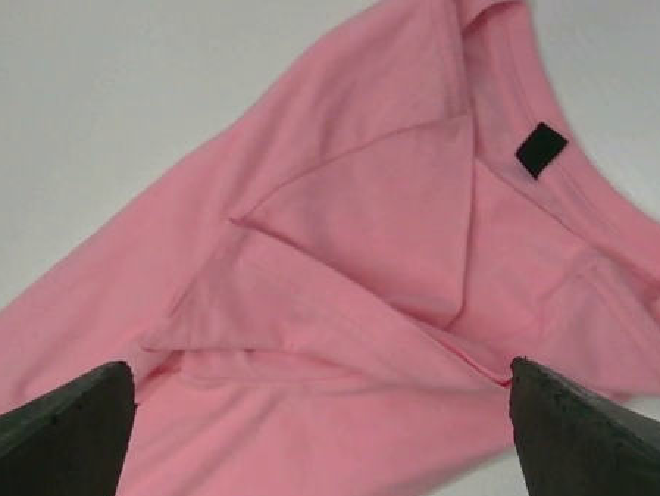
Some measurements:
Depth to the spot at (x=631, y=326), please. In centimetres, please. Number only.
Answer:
27.5
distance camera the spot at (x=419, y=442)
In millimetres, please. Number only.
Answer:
301
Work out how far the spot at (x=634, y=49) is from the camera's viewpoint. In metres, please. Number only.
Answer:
0.284
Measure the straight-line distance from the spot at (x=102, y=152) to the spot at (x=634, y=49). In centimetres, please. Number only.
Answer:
28.5
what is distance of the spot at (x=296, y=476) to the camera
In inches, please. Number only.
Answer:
12.6
